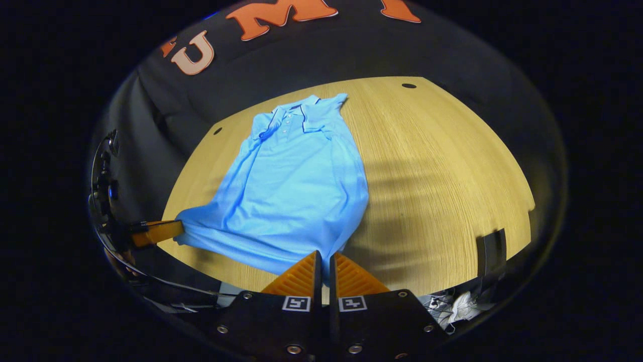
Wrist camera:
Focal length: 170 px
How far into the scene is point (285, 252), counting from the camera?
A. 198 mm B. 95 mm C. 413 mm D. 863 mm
A. 198 mm
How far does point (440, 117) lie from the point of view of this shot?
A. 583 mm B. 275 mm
B. 275 mm
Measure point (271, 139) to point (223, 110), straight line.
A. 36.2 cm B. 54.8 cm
B. 54.8 cm
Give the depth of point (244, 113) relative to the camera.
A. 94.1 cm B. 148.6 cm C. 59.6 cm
C. 59.6 cm
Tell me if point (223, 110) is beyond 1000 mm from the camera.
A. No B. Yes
A. No
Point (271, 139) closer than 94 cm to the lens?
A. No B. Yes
B. Yes
